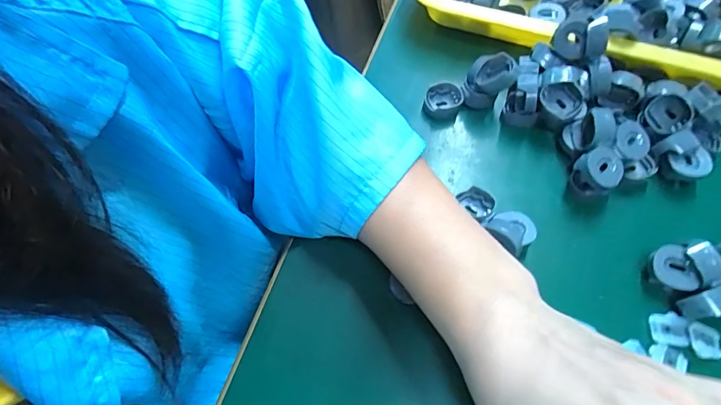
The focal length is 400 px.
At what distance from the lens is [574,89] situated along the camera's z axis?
0.281 m

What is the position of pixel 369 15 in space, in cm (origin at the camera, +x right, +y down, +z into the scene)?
(0.9, -19.9, 42.9)

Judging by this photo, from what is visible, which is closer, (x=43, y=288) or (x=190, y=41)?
(x=43, y=288)

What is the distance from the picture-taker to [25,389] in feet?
0.491

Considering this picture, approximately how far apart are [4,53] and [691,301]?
1.114ft

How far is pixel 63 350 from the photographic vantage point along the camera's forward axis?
0.159 m

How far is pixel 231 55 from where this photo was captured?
0.197 metres

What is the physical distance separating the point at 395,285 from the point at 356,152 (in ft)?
0.288

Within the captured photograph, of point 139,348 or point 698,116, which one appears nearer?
point 139,348

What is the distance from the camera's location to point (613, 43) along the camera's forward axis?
0.975 ft

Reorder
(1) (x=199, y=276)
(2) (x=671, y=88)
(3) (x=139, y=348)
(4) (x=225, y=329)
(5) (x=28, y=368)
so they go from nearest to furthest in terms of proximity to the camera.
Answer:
(5) (x=28, y=368) → (3) (x=139, y=348) → (1) (x=199, y=276) → (4) (x=225, y=329) → (2) (x=671, y=88)

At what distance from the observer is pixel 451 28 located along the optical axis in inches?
14.11

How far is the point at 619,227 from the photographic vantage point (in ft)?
0.895

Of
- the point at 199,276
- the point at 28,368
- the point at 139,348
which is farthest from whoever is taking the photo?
the point at 199,276

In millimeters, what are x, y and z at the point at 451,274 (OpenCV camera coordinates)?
(42, 33, 186)

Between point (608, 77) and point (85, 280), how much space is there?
13.66 inches

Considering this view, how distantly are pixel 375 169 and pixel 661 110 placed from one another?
0.745ft

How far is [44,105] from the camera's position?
145 millimetres

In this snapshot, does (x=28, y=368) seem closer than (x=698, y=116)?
Yes

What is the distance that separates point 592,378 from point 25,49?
22.8cm

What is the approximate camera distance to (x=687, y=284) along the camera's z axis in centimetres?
23.7

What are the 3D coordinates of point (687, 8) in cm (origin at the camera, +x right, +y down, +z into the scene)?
(25.2, -15.0, 31.1)

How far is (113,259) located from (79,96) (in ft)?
0.217
